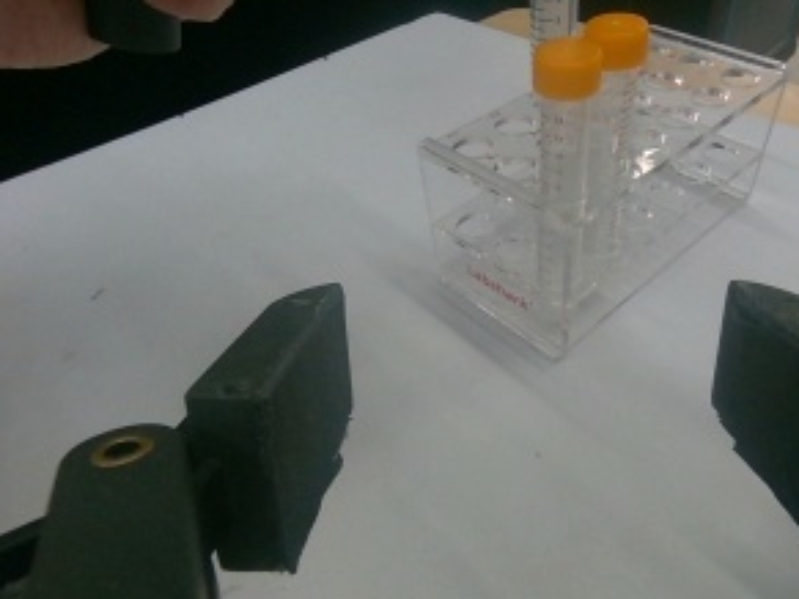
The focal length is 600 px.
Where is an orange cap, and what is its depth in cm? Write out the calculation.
Location: (619, 31)
Endpoints: (597, 42), (646, 42)
Apparent size = 646 − 597 = 49 px
Physical size ≈ 1.5 cm
Distance = focal length × physical size / apparent size = 600 × 1.5 / 49 = 18.4 cm
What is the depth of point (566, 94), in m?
0.18
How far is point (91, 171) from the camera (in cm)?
37.5
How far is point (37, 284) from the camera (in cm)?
30.3
